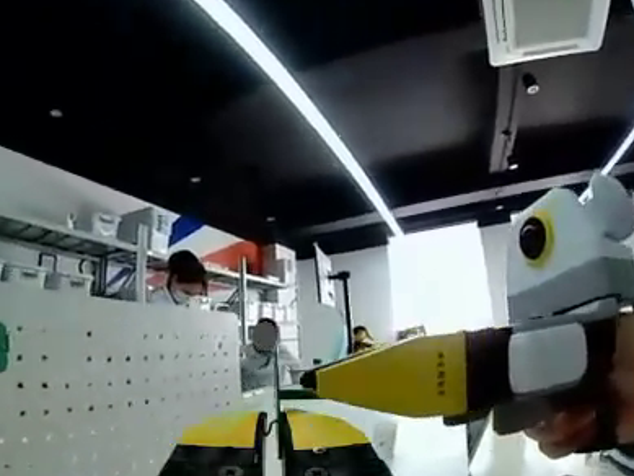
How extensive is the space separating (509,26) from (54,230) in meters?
3.244

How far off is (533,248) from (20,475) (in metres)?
0.414

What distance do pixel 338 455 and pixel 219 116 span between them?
3031 mm

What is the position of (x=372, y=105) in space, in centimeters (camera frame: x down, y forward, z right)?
(-120.1, 296.2, 53.0)

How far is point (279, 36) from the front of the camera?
6.906ft

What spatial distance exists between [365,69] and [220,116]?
1.289 metres

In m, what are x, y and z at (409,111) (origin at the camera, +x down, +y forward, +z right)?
(-1.201, 3.084, 0.917)

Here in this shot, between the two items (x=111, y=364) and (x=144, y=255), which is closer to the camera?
(x=111, y=364)

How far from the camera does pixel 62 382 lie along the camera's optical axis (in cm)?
23.2

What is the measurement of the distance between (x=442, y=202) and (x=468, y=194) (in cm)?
45.5

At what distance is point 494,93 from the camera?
9.220 ft

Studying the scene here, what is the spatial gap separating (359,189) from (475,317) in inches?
111.03

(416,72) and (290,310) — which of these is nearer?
(416,72)

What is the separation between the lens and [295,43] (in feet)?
7.156

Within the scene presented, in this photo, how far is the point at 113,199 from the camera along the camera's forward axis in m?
2.984

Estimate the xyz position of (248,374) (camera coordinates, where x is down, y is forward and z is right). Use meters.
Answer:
(1.047, 2.471, -0.506)

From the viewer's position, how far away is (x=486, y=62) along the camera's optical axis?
2410 millimetres

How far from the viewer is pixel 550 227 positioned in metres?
0.149

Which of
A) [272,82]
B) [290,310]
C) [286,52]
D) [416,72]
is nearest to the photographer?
[272,82]

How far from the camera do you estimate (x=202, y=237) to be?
4.443m

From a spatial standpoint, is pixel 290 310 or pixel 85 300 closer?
pixel 85 300

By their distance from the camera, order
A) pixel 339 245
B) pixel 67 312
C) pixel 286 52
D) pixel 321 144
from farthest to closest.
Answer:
1. pixel 339 245
2. pixel 321 144
3. pixel 286 52
4. pixel 67 312

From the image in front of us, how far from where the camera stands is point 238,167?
356.2cm
